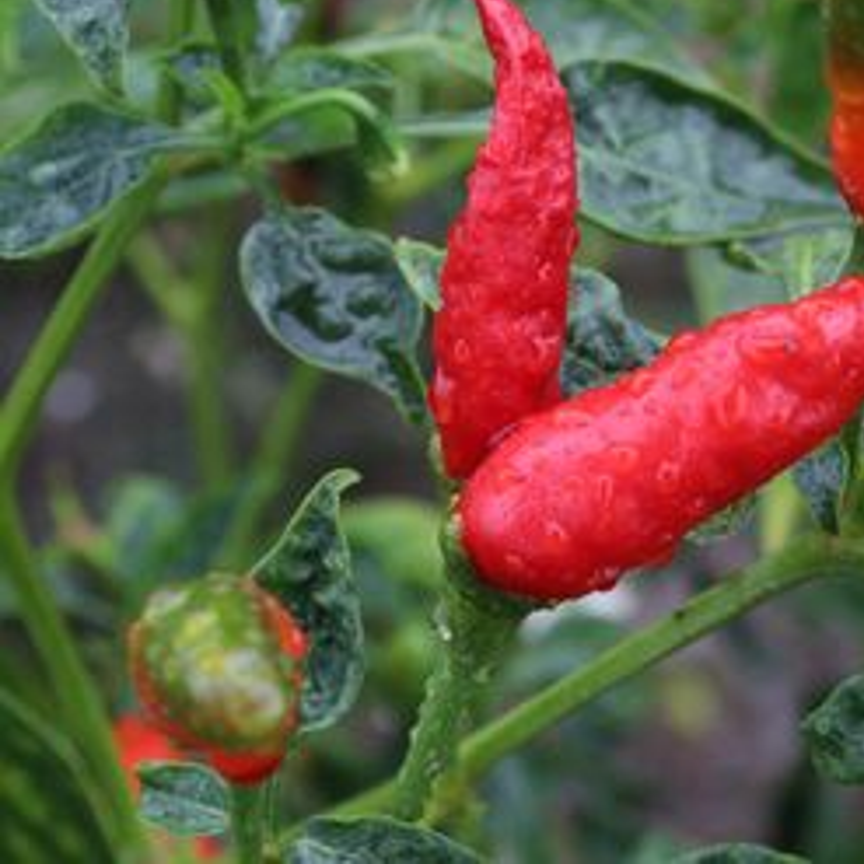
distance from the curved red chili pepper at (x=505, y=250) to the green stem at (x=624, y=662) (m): 0.04
